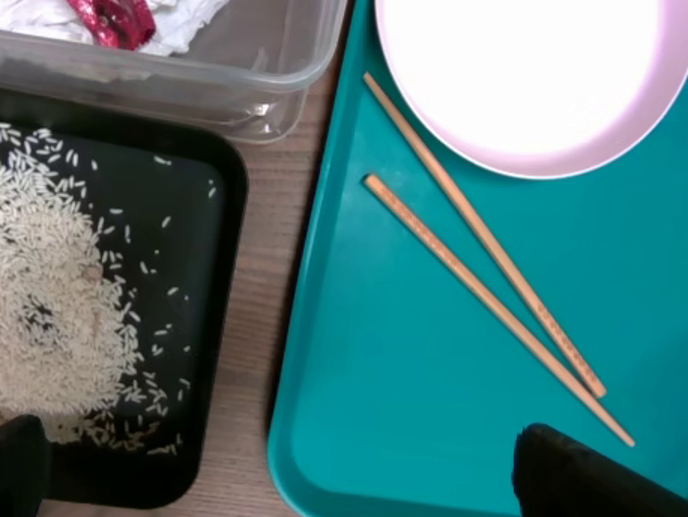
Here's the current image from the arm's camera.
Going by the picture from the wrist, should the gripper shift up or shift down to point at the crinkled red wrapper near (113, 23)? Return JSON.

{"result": "up"}

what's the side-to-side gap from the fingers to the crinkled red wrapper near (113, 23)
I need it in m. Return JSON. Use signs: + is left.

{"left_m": 0.078}

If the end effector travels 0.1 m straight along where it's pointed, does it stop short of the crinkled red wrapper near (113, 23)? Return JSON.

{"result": true}

